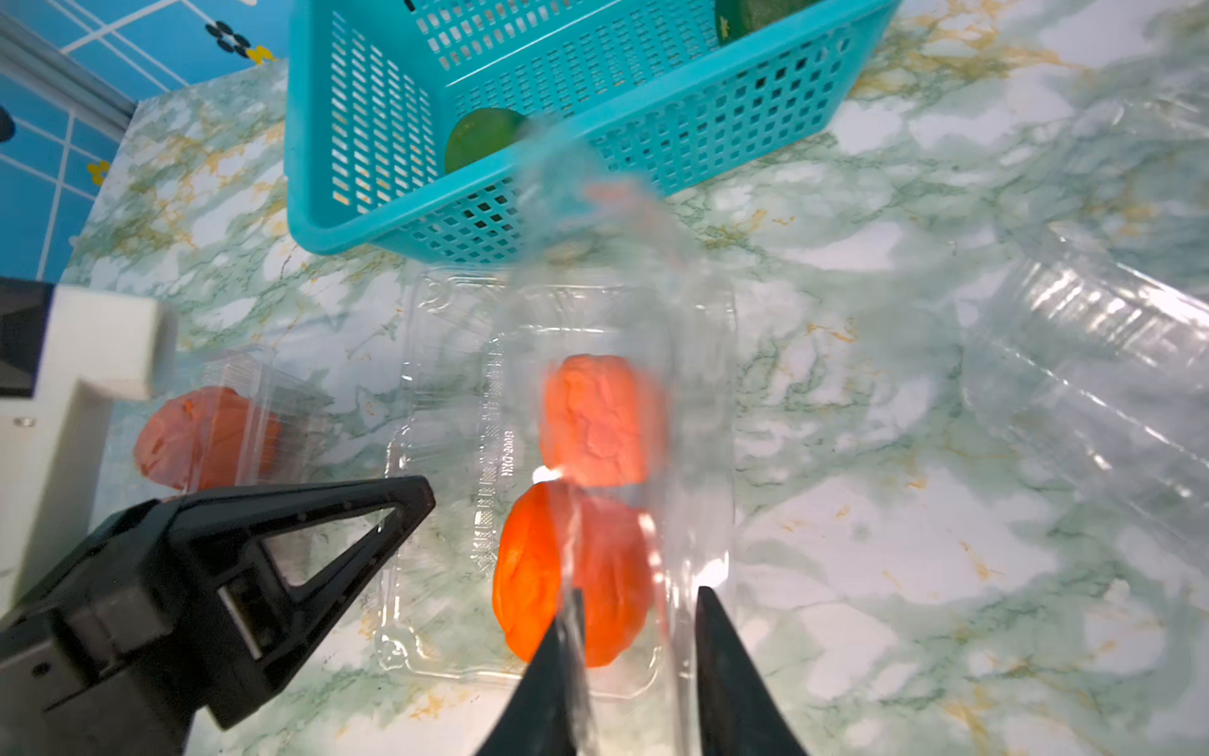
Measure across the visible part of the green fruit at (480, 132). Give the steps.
Actual size: about 5.3 cm
Edges: (445, 149), (520, 114)
Size in the image = sqrt((520 - 445)^2 + (149 - 114)^2) = 83 px
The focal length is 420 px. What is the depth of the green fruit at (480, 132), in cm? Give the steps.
Distance = focal length * actual size / size in the image = 420 * 5.3 / 83 = 26.8 cm
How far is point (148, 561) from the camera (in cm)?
12.3
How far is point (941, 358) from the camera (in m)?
0.231
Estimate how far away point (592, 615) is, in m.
0.108
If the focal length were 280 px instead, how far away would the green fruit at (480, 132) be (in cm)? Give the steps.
Distance = focal length * actual size / size in the image = 280 * 5.3 / 83 = 17.9 cm
